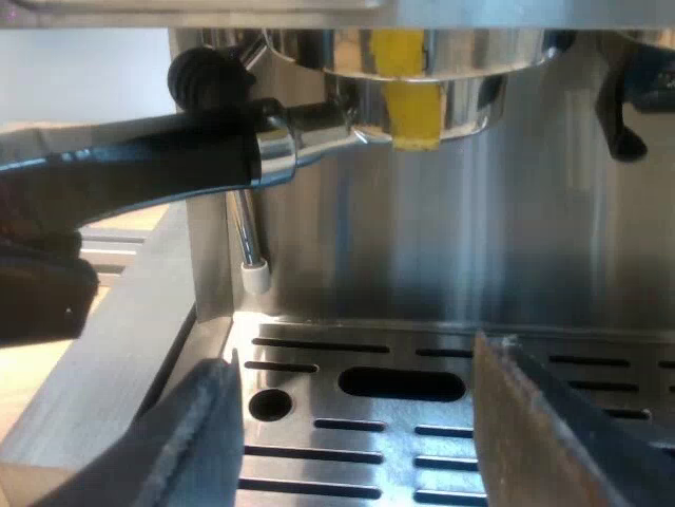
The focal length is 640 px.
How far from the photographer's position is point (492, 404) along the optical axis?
110mm

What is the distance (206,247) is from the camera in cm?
31.5

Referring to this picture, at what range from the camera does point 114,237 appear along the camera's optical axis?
0.459 metres

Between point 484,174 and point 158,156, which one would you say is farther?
point 484,174

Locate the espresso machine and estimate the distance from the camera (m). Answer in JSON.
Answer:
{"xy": [496, 232], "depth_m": 0.292}

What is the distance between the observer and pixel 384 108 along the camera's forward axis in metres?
0.209

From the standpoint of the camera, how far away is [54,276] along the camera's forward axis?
0.171 m

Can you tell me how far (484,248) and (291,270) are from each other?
0.302 ft

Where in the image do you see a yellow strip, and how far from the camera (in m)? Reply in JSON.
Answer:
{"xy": [409, 106], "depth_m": 0.205}

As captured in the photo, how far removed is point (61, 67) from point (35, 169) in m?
0.584

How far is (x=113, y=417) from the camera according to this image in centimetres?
28.2

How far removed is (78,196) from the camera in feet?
0.597

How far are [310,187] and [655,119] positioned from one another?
144 millimetres

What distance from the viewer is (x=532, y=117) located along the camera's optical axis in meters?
0.264

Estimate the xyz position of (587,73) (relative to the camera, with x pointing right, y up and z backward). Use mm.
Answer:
(94, 75, -254)

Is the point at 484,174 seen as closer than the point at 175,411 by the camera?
No

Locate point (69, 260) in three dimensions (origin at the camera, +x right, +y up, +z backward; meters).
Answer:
(-0.074, 0.001, -0.174)

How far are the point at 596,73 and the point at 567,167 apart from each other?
3.9cm

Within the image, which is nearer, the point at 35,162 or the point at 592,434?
the point at 592,434
